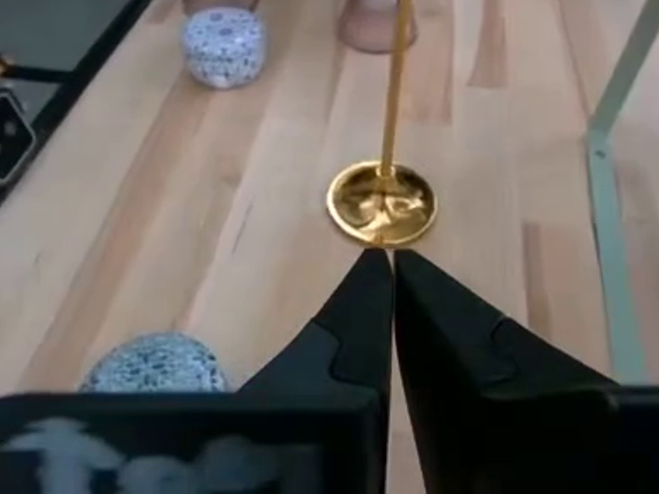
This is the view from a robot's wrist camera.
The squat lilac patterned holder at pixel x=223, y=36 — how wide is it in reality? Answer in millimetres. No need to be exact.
Best guess: 57 mm.
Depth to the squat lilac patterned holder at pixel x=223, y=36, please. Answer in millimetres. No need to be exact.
The depth is 397 mm.
